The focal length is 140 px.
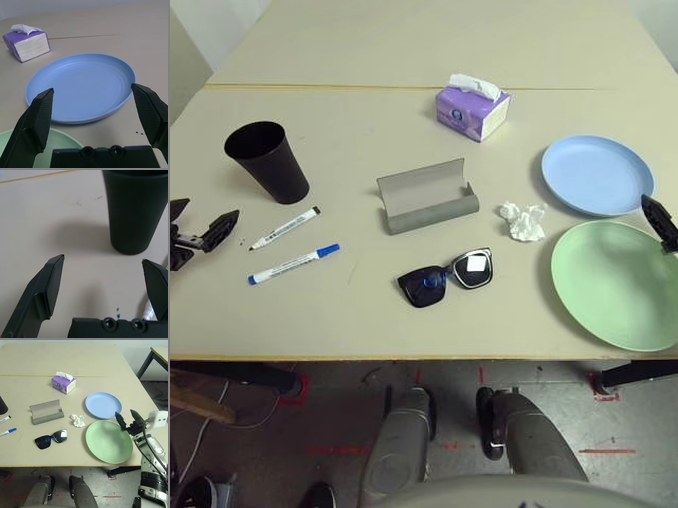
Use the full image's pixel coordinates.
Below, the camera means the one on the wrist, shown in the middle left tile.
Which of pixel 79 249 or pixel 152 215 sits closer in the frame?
pixel 152 215

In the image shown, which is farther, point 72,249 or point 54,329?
point 72,249

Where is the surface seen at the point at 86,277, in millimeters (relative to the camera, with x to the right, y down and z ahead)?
(4, 39, 227)

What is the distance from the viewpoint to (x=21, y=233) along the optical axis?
13.14 inches

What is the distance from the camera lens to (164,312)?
8.3cm

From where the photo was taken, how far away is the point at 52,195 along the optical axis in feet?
1.348

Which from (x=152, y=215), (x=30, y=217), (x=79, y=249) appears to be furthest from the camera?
(x=30, y=217)

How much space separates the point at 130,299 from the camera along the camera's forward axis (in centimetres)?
19.0

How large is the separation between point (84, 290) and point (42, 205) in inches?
11.19

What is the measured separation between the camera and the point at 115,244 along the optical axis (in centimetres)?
23.3

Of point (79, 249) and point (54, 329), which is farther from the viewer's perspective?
point (79, 249)

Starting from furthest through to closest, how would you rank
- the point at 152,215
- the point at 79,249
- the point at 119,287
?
the point at 79,249 > the point at 119,287 > the point at 152,215

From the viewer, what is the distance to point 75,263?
0.250m

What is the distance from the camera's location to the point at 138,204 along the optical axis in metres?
0.145

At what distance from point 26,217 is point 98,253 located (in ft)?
0.773

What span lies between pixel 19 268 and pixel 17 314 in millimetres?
226

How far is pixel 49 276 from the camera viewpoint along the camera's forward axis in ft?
0.299

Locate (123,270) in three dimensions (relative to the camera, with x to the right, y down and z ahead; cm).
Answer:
(6.4, 2.7, 21.8)

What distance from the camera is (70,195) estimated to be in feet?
1.266

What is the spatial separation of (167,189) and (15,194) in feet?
1.535

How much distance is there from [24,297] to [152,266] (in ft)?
0.299

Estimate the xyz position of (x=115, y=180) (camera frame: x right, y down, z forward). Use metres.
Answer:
(0.031, -0.073, 0.134)

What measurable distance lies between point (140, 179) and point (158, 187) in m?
0.020
